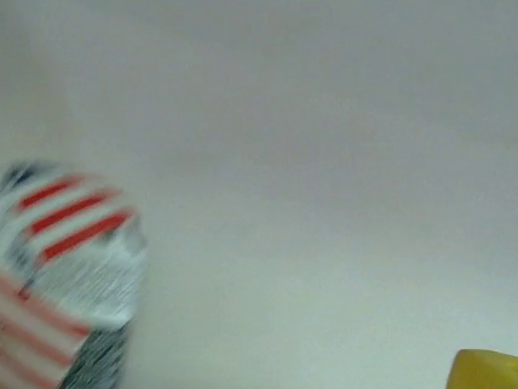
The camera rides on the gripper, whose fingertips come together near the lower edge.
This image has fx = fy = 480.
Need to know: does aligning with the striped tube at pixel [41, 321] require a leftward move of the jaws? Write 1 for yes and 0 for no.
1

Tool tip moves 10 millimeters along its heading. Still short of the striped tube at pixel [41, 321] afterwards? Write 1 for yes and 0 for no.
1

